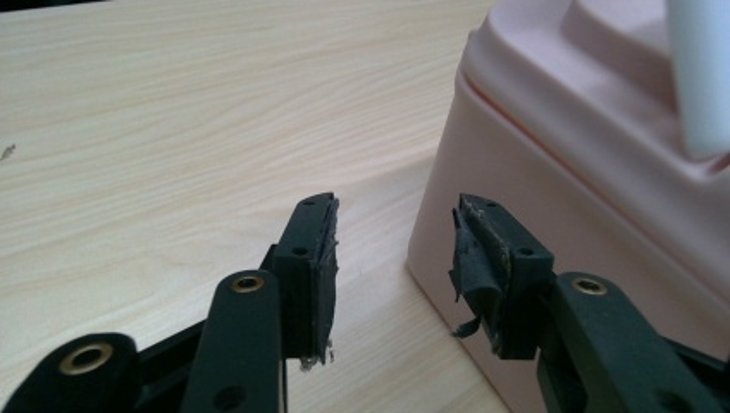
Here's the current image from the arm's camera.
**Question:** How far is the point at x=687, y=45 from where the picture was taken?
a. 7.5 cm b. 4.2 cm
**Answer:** a.

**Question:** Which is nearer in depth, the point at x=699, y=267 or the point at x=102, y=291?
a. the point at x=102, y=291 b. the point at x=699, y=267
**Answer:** b.

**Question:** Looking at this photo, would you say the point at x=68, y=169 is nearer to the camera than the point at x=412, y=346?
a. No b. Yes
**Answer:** a.

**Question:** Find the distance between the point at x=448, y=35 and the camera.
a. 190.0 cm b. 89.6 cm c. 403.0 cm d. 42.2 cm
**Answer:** d.

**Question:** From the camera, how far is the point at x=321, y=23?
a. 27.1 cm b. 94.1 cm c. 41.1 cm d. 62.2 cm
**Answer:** c.

